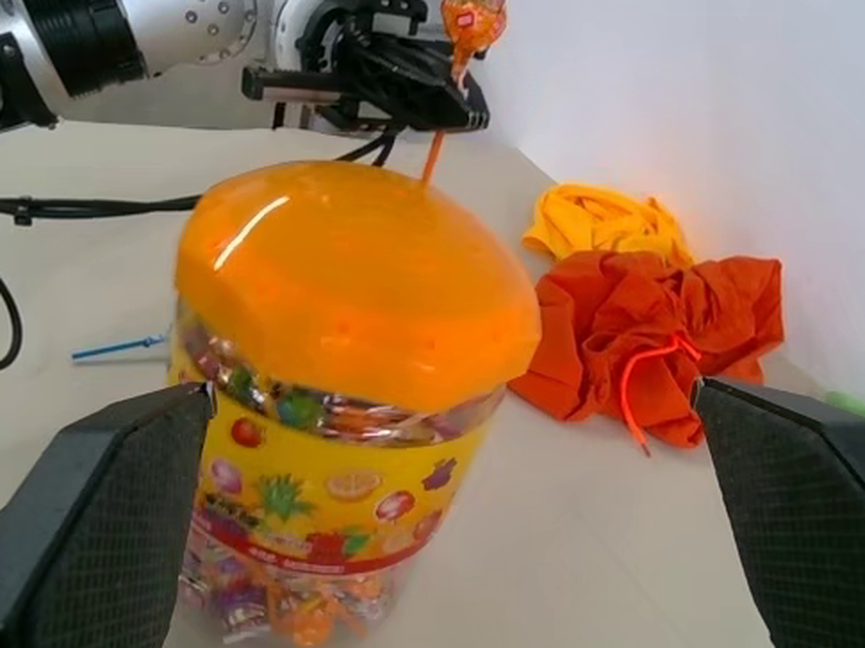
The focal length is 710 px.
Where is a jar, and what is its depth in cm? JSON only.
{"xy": [357, 318], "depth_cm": 22.7}
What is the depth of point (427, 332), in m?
0.232
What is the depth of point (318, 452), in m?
0.247
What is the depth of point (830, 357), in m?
0.686
